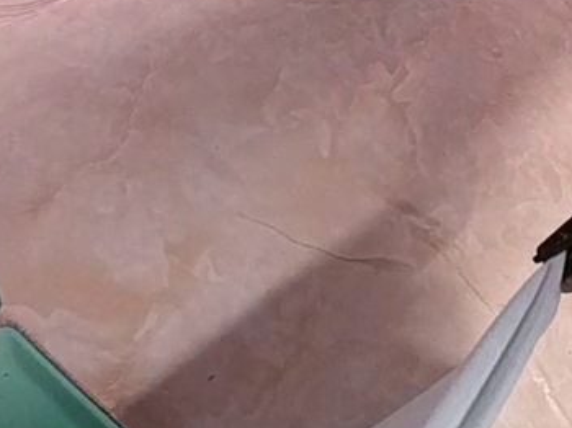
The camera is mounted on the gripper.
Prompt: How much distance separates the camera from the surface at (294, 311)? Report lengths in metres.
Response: 0.216 meters

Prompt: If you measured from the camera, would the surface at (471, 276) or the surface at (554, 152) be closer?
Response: the surface at (471, 276)

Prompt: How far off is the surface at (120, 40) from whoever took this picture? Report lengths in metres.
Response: 0.244 meters

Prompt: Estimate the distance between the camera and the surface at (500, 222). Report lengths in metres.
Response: 0.266 meters

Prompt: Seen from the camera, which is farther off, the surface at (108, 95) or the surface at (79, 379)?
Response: the surface at (108, 95)

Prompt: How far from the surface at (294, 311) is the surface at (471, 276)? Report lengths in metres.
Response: 0.086 meters

